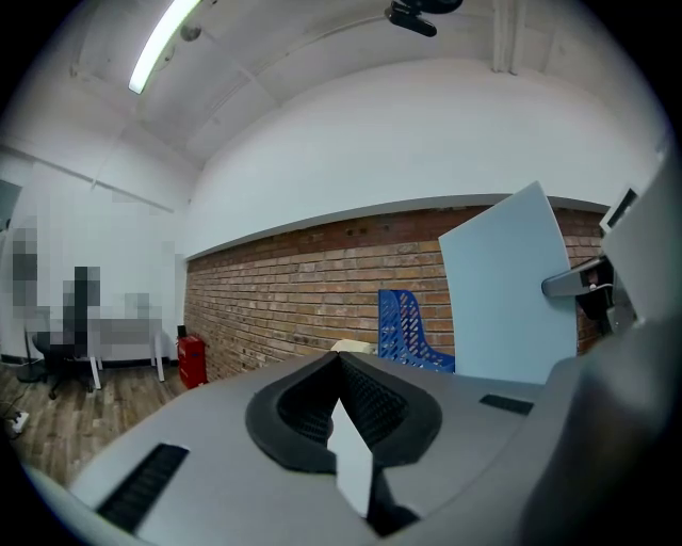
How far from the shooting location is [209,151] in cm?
172.5

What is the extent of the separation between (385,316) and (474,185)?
0.650 m

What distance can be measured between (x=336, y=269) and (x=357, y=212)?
0.306 meters

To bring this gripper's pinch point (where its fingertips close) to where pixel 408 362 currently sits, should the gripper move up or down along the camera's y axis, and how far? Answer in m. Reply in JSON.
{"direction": "down", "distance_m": 0.182}

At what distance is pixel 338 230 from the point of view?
87.4cm

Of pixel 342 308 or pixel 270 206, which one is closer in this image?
pixel 342 308

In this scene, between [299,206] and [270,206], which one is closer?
[299,206]

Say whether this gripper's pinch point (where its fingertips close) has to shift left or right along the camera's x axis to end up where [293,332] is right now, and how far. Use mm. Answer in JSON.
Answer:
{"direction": "left", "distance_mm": 281}

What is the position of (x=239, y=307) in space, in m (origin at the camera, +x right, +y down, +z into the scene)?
(-0.786, 0.269, 1.120)

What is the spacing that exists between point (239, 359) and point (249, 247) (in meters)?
0.892

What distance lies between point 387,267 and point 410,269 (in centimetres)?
10.9

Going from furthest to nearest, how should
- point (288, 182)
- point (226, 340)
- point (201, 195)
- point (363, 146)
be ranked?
point (201, 195) → point (226, 340) → point (288, 182) → point (363, 146)

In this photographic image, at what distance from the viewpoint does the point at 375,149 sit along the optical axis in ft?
2.302

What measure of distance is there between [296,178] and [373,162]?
0.468m

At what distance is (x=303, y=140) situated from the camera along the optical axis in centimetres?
93.9

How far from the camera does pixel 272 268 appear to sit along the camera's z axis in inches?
40.55

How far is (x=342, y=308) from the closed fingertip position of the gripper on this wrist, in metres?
0.697

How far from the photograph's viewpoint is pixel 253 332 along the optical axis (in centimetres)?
102.2

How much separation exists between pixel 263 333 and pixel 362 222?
36.76 inches

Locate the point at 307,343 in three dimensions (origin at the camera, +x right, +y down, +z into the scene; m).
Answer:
(-0.183, 0.393, 0.842)

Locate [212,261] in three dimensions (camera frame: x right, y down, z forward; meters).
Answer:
(-1.323, -0.117, 1.413)

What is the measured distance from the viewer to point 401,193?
62.2 cm

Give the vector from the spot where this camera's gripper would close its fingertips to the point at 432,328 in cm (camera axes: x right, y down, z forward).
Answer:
(39.0, 19.0, 51.4)

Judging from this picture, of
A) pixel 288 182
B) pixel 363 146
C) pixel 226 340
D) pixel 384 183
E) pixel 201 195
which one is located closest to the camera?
pixel 384 183

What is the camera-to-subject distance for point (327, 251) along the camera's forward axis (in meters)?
0.880

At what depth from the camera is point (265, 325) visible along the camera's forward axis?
0.981m
